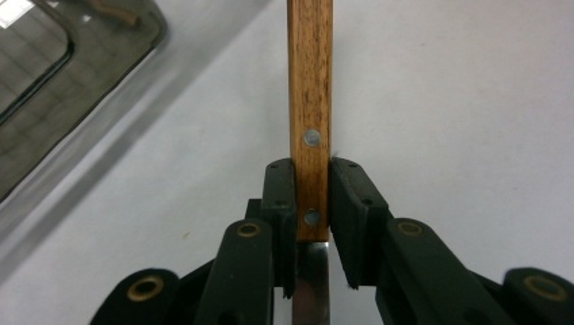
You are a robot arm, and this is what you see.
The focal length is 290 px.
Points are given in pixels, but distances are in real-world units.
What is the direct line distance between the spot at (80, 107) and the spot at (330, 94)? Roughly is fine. 107 mm
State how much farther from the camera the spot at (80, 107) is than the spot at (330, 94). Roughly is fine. 36 mm
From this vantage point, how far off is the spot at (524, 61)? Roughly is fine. 143 mm
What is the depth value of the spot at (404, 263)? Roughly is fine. 58 mm
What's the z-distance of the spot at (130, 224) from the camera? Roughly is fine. 127 mm
